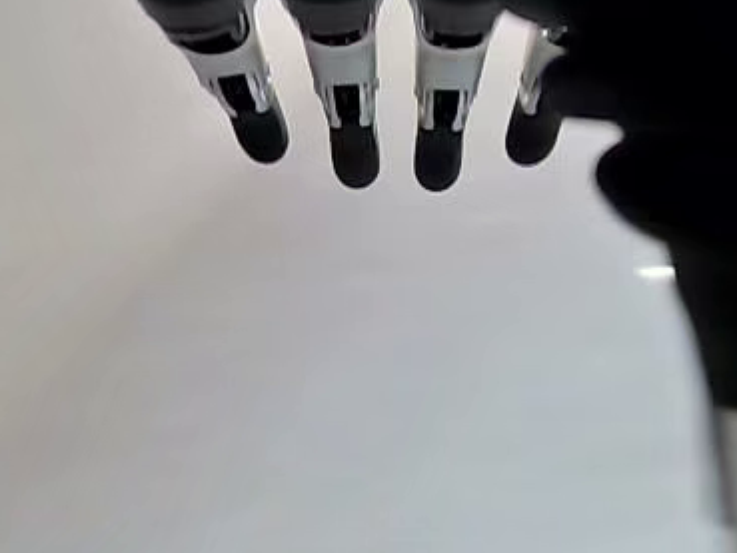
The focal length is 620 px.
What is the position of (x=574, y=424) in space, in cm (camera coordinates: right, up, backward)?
(22.1, -15.8, -66.2)

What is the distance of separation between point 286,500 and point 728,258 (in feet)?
2.17

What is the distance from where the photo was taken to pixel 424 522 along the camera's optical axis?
63.7 cm

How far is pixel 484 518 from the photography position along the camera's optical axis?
0.63 m

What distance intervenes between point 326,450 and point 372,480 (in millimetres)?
59

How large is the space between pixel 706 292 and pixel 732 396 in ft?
0.07

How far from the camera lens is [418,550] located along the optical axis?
62.8 cm

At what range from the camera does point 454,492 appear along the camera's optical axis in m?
0.65

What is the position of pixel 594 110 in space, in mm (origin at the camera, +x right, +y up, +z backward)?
(23, 17, -62)

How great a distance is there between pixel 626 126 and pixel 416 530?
63.5 centimetres

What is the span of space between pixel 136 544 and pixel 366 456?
245 mm

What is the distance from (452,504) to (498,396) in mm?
123

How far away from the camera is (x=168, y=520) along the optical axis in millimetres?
667

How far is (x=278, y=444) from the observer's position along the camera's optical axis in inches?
27.09

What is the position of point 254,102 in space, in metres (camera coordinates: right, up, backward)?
(-0.028, 0.043, -0.156)

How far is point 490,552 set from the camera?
0.62 meters

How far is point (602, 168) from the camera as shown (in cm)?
6.9

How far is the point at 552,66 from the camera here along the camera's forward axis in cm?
6.3
